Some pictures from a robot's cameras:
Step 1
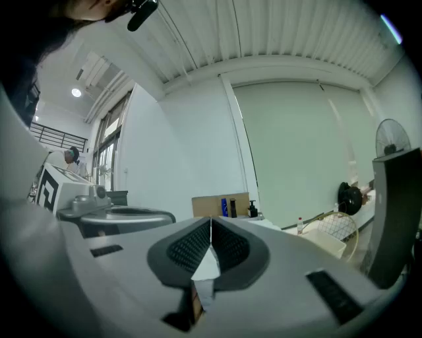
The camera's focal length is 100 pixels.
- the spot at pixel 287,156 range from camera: 101.3 centimeters
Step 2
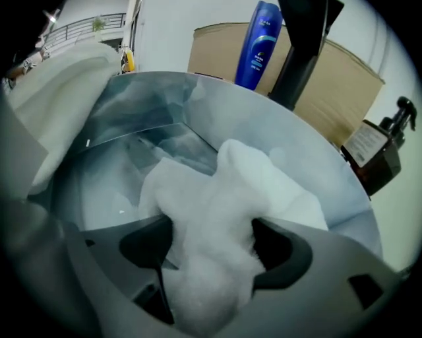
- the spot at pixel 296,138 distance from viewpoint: 9.6 centimeters
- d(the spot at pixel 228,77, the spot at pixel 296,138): 27.0 centimeters
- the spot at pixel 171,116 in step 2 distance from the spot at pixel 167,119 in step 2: 1.4 centimeters
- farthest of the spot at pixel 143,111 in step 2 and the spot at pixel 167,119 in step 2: The spot at pixel 167,119 in step 2
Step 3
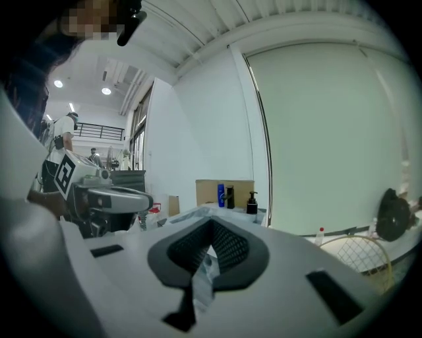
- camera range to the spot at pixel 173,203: 126.6 centimeters
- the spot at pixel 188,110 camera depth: 117.7 centimeters
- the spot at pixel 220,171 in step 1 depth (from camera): 102.9 centimeters
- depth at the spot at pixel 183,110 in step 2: 24.0 centimeters
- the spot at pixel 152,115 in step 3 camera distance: 192.0 centimeters
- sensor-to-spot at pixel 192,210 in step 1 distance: 105.2 centimeters
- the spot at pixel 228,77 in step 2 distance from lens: 23.1 centimeters
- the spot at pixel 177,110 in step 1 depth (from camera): 131.7 centimeters
